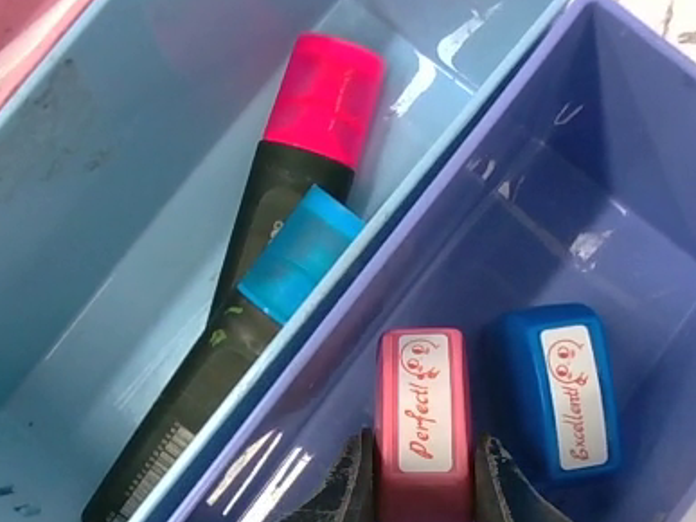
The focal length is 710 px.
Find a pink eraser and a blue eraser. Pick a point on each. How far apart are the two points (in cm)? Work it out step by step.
Pink eraser: at (423, 368), depth ≈ 13.8 cm
Blue eraser: at (545, 353), depth ≈ 14.5 cm
Offset across the image ≈ 2.5 cm
Depth offset = 14.5 - 13.8 = 0.7 cm
Distance = sqrt(offset across the image^2 + depth offset^2) = sqrt(2.5^2 + 0.7^2) = 2.6 cm
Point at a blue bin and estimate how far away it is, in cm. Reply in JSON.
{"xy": [38, 299], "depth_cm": 18.2}
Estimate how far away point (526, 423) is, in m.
0.149
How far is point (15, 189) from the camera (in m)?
0.150
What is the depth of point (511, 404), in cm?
15.7
